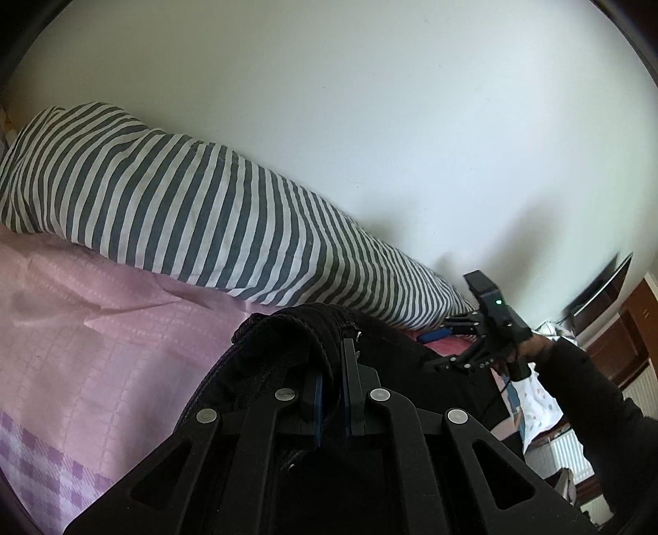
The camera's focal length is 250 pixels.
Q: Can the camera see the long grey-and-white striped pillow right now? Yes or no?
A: Yes
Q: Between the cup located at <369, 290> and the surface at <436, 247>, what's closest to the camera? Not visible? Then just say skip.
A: skip
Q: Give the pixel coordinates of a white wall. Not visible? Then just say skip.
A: <370, 103>
